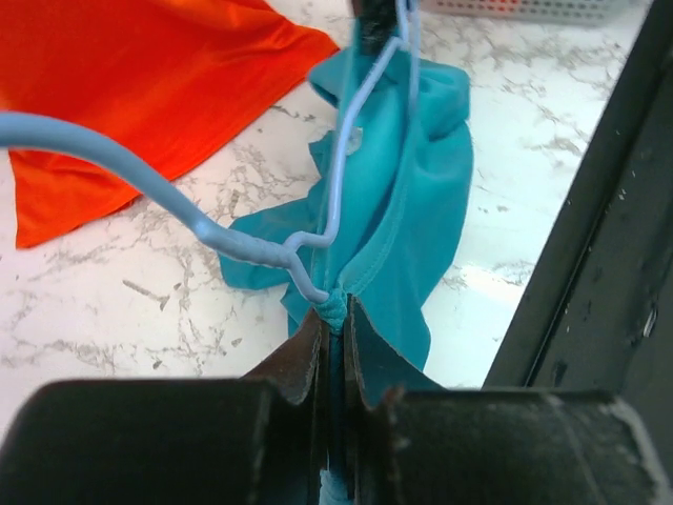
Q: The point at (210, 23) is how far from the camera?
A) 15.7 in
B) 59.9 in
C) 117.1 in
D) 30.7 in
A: A) 15.7 in
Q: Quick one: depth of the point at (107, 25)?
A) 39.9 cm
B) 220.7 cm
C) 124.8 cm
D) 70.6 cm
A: A) 39.9 cm
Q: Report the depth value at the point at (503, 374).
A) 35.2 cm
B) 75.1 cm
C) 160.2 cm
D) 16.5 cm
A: A) 35.2 cm
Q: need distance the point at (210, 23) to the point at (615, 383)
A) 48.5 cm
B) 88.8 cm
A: A) 48.5 cm
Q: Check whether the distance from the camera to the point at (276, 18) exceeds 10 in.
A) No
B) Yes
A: B) Yes
